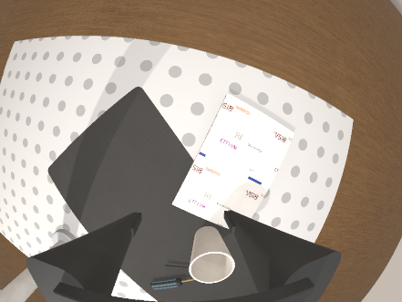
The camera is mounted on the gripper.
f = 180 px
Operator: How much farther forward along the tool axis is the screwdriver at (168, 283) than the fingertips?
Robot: ~18.4 centimetres.
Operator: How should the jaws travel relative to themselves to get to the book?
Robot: 9.5 centimetres to the right, 0.6 centimetres up, 18.8 centimetres forward.
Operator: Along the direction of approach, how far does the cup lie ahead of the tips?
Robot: ~14.4 centimetres.
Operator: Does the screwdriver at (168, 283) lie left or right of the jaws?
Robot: Left.
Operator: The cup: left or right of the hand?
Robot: Right.
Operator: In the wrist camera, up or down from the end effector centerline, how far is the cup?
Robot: 17.8 centimetres down.
